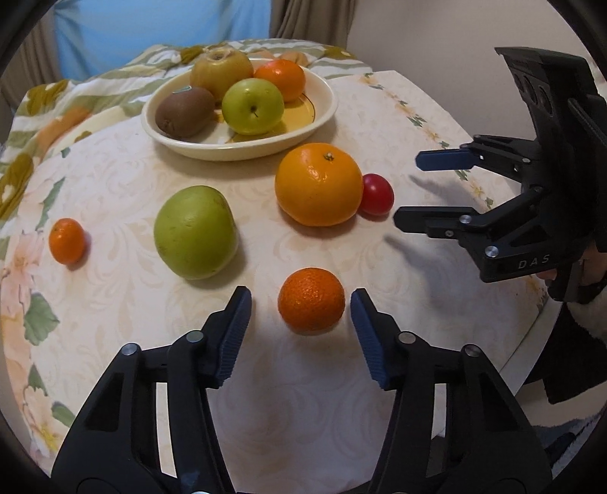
In a nearest-first ordering of the small red fruit at (378, 194) and the small orange mandarin at (310, 297) by distance from the camera, would placing the small orange mandarin at (310, 297) first be correct or wrong? Answer: correct
A gripper starting at the camera moves straight at a fixed speed. Which of the small orange mandarin at (310, 297) or the small red fruit at (378, 194) takes less time to reach? Answer: the small orange mandarin
